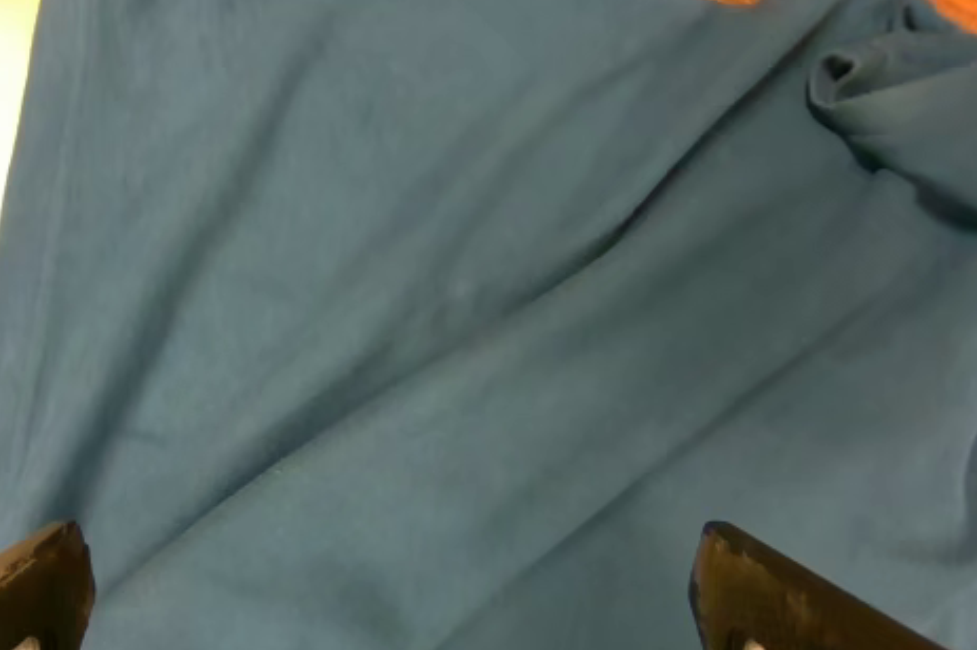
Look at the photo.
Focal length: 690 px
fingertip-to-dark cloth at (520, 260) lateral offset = 0.052 m to the right.
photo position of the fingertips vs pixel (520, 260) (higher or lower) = Lower.
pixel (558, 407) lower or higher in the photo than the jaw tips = Higher.
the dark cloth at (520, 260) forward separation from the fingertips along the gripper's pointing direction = 0.198 m.
